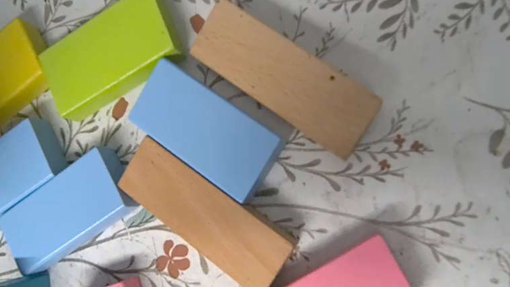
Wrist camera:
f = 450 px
> Picture this frame reflected across its horizontal center line. On which side of the green block @ 102,60, left or right, does the light blue block @ 192,121 land? Return JSON.
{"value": "right"}
> If you numbered the light blue block @ 192,121 and the green block @ 102,60 from left to right, which would get number 1: the light blue block @ 192,121 or the green block @ 102,60? Return JSON.
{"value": "the green block"}
> If your eyes travel up the frame, which of the green block @ 102,60 or the light blue block @ 192,121 is the final one they meet? Return JSON.
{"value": "the green block"}
